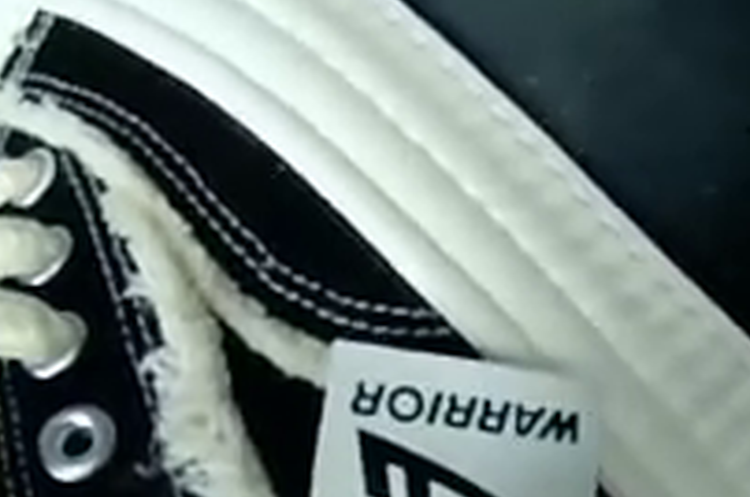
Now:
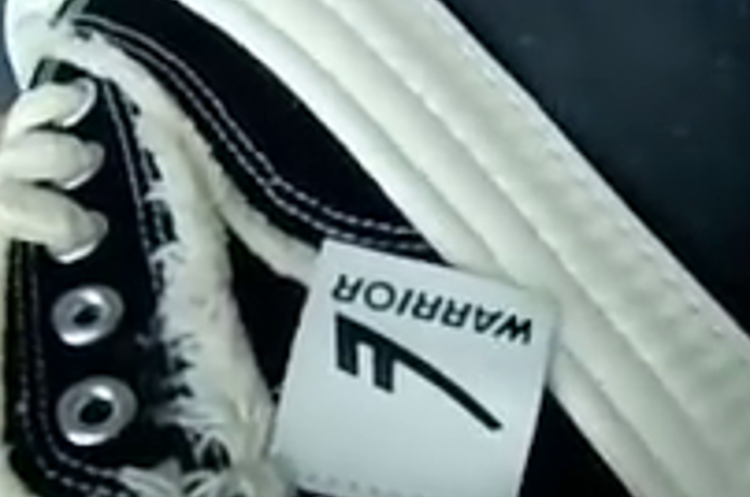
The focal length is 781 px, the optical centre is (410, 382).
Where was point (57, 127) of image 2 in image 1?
[16, 210]
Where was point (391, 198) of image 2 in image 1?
[400, 272]
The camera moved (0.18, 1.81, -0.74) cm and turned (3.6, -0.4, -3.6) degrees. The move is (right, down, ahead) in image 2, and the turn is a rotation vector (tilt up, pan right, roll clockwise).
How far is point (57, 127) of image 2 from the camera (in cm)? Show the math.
Match in image 1: (16, 210)
Lens distortion: too large to triangulate
Estimated depth: about 12.8 cm
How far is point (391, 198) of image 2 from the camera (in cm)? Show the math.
Match in image 1: (400, 272)
Lens distortion: small
Without the rotation = (400, 272) rotated by (-3.6, 0.4, 3.6) degrees = (411, 321)
Parallax in y = 321 - 198 = 123 px
Pixels from centre = 321 - 382 = -61 px
Depth = (focal length * move down - pixels from centre * move ahead) / parallax = (781 * 1.81 - (-61) * (-0.74)) / 123 = (1413.61 - 45.14) / 123 = 1368.47 / 123 = 11.1 cm
